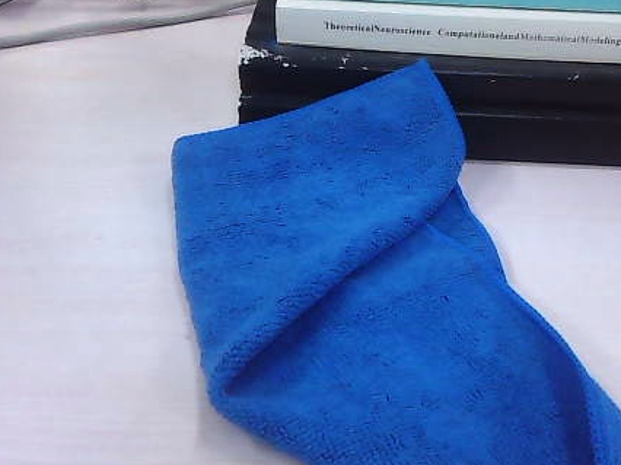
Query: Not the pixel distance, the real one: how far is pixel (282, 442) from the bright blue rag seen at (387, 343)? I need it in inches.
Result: 2.2 inches
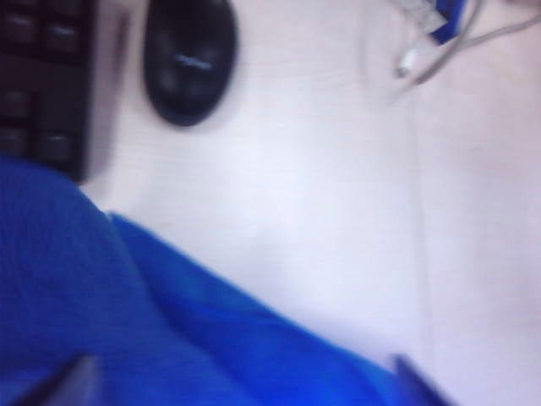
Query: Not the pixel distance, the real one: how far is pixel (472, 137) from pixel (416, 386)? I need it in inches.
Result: 15.7 inches
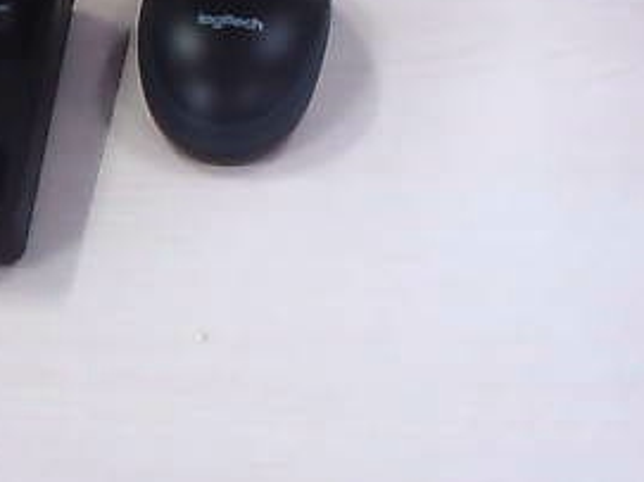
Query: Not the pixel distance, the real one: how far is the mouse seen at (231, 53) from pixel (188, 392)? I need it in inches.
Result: 4.2 inches
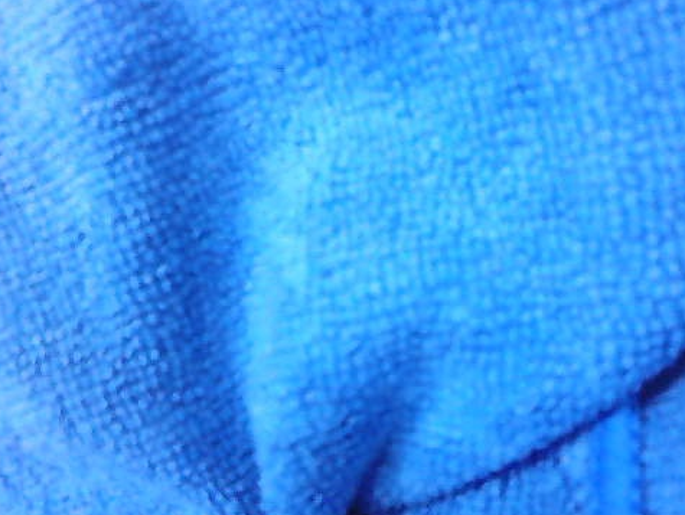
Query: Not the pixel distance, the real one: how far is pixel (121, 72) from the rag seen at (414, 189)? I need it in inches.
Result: 1.8 inches
